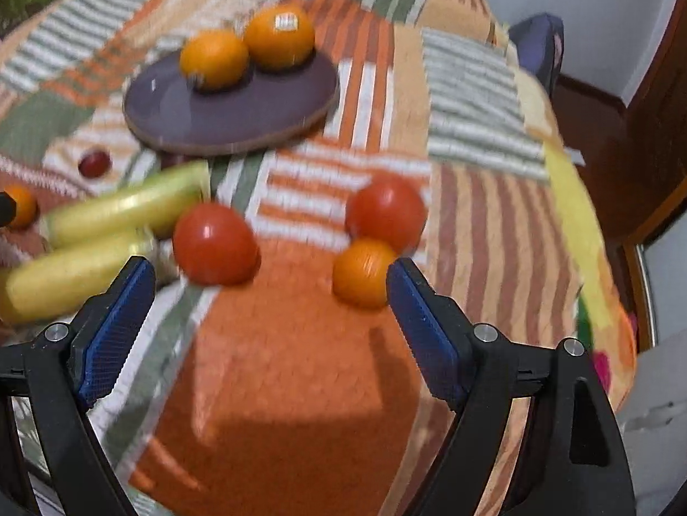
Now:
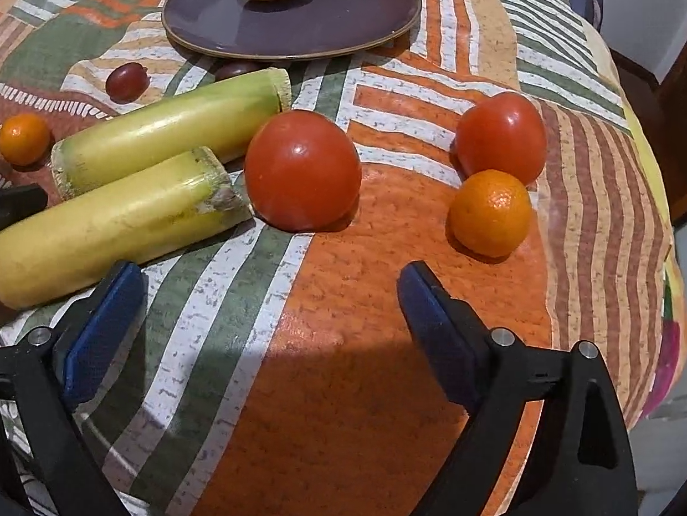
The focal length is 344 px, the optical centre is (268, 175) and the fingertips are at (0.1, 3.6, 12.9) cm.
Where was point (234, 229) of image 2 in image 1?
[166, 283]
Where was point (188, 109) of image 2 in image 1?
[134, 196]
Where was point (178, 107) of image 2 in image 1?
[127, 195]
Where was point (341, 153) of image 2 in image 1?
[241, 234]
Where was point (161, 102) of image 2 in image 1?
[117, 189]
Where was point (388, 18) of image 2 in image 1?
[306, 104]
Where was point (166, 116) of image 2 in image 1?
[118, 201]
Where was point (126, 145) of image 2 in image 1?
[90, 220]
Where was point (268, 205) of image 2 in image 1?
[189, 268]
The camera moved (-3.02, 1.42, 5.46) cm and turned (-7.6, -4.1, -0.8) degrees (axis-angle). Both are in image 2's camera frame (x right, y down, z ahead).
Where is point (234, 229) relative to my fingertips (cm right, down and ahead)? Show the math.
Match in image 1: (166, 283)
Lens distortion: too large to triangulate
Depth ≈ 12.7 cm
Right of the camera = (x − centre x) × depth ÷ focal length = (234 − 268) × 12.7 ÷ 344 = -1.3 cm
Down from the camera = (y − centre y) × depth ÷ focal length = (229 − 175) × 12.7 ÷ 344 = 2.0 cm
From the fingertips = (right, down, depth) − fingertips = (-1.3, 2.0, 12.7) − (0.1, 3.6, 12.9) = (-1.4, -1.6, -0.2) cm
Between the fingers? maybe
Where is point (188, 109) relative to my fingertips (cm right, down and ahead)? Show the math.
Match in image 1: (134, 196)
Lens distortion: too large to triangulate
Depth ≈ 14.0 cm
Right of the camera ≈ -3.4 cm
Down from the camera ≈ -2.8 cm
From the fingertips = (right, down, depth) − fingertips = (-3.4, -2.8, 14.0) − (0.1, 3.6, 12.9) = (-3.5, -6.4, 1.1) cm
Between the fingers? no
